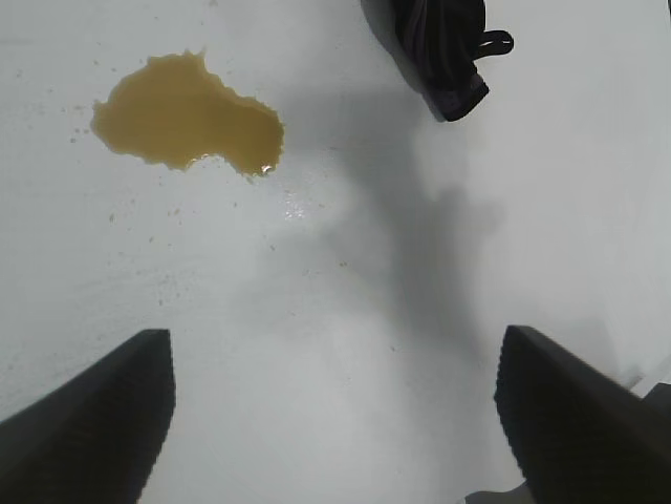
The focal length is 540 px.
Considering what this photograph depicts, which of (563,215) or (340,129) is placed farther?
(563,215)

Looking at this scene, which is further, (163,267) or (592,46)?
(592,46)

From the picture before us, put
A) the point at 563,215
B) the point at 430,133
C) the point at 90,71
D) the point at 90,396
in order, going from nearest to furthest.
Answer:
the point at 90,396 → the point at 90,71 → the point at 430,133 → the point at 563,215

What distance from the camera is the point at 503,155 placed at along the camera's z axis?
0.416m

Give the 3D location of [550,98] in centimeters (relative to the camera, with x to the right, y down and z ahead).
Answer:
(17.1, -11.4, 44.6)

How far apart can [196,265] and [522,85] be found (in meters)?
0.286

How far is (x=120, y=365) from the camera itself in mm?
99

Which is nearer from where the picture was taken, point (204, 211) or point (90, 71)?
point (90, 71)

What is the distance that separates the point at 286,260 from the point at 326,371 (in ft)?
0.255

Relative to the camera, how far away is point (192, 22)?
12.18 inches

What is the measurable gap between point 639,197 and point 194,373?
0.429 meters

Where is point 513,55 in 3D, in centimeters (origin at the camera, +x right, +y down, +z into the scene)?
(13.2, -14.0, 41.9)

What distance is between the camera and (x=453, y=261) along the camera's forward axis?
391mm

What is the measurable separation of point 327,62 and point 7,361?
23.6 centimetres

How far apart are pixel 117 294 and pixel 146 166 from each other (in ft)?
0.233

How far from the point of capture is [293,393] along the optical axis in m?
0.344

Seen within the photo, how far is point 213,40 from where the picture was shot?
12.30 inches

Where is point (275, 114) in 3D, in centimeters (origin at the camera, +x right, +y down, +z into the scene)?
(-4.0, -7.3, 32.3)

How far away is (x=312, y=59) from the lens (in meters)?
0.330

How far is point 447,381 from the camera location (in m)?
0.395

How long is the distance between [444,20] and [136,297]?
0.247 m

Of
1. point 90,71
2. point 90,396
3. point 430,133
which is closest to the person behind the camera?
point 90,396

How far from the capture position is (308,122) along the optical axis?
1.090 ft
